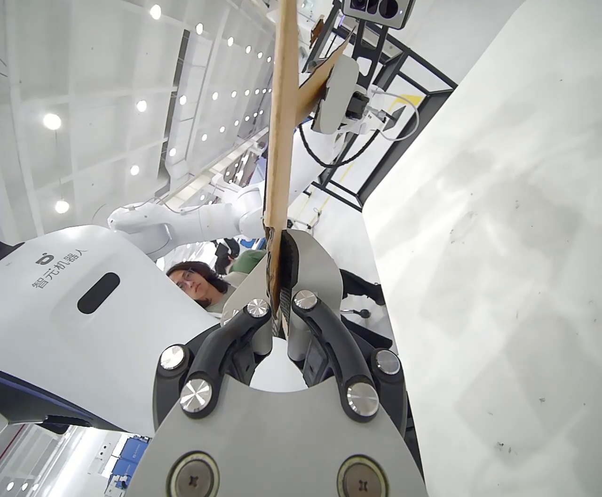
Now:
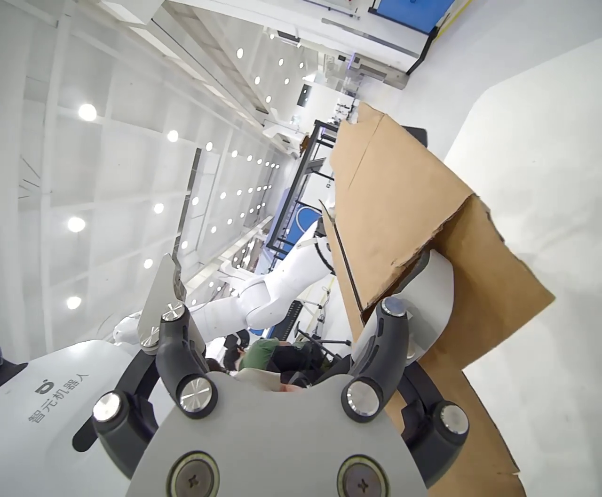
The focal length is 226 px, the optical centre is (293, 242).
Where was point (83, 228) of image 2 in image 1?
[59, 126]
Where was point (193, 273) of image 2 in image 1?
[183, 184]
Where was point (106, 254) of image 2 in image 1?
[88, 156]
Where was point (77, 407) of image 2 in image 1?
[80, 277]
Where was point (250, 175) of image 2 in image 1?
[247, 73]
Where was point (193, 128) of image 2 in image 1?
[180, 3]
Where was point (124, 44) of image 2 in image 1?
out of view
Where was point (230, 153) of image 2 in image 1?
[224, 40]
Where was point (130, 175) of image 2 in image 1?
[105, 63]
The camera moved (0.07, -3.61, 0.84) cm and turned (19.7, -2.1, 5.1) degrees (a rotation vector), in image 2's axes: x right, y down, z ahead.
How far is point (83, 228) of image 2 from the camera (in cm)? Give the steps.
Same point in image 1: (59, 126)
Lens distortion: too large to triangulate
Depth ≈ 281.3 cm
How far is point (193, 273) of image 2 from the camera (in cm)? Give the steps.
Same point in image 1: (183, 184)
Lens distortion: small
Without the rotation = (183, 184) rotated by (-19.7, 2.1, -5.1) degrees = (194, 272)
Disparity in x = 194 - 193 = 1 px, too small to triangulate
Depth ≈ 520.1 cm
